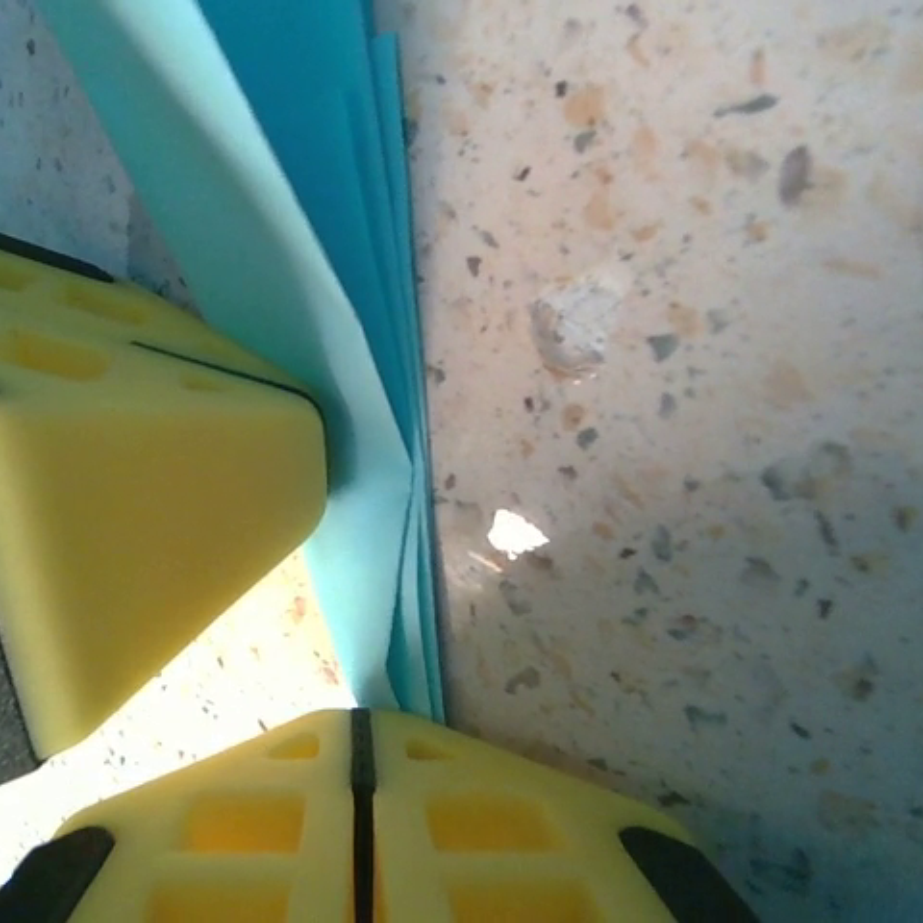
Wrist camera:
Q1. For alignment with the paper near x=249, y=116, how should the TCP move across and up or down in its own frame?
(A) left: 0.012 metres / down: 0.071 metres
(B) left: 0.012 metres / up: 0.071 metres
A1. B

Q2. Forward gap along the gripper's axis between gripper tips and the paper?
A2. 0.015 metres.

